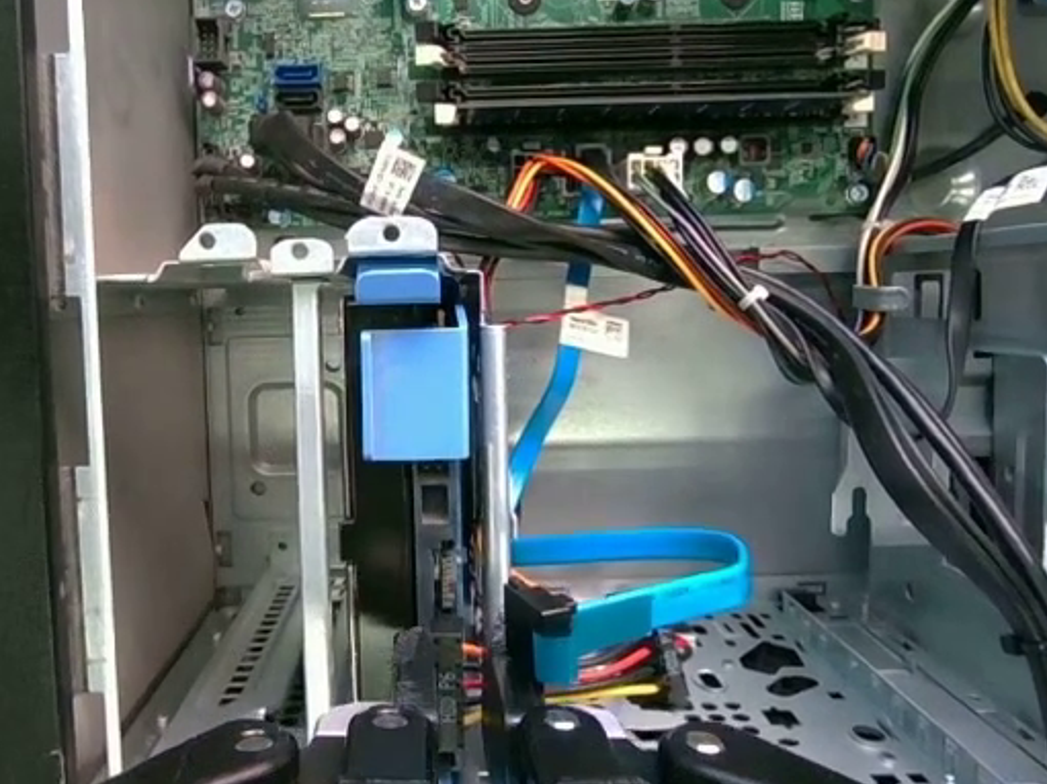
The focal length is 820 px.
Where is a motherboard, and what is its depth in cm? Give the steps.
Pixel: (617, 9)
Edges: (195, 33), (880, 33)
Apparent span = 880 - 195 = 685 px
Physical span ≈ 23.4 cm
Depth = focal length * physical span / apparent span = 820 * 23.4 / 685 = 28.0 cm
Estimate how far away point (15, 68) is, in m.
0.141
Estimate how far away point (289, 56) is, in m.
0.293
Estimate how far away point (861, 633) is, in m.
0.287
